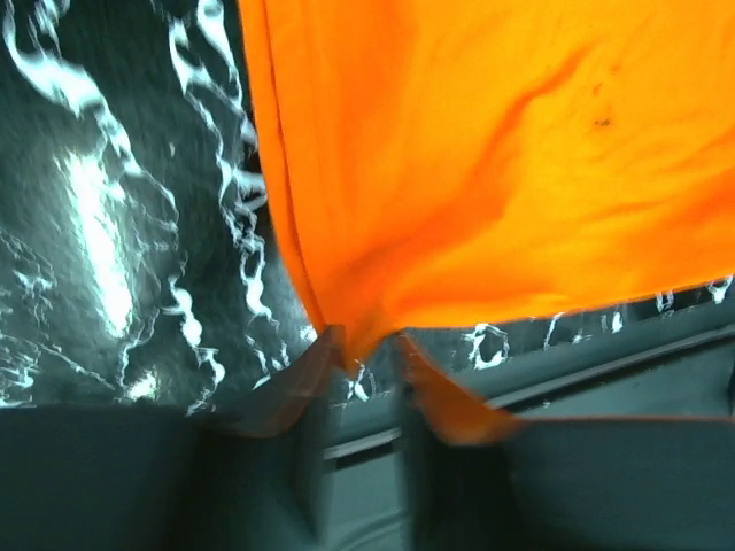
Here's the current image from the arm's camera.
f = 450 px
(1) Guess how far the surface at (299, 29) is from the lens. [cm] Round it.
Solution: 19 centimetres
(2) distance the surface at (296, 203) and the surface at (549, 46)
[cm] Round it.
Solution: 16 centimetres
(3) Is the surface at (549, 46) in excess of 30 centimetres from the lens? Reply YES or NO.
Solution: NO
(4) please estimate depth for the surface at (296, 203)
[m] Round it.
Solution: 0.20 metres
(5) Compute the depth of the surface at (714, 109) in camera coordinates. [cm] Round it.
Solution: 28 centimetres
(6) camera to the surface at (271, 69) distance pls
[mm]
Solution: 192 millimetres
